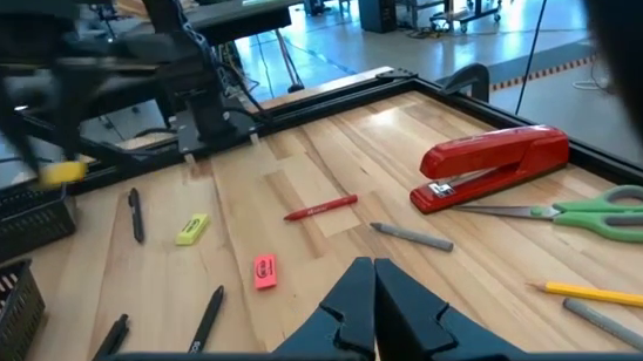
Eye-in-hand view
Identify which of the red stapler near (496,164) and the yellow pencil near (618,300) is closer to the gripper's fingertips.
yellow pencil

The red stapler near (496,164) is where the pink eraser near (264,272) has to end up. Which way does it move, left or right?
right

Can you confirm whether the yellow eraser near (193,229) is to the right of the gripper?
no

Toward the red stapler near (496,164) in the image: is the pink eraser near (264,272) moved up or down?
up

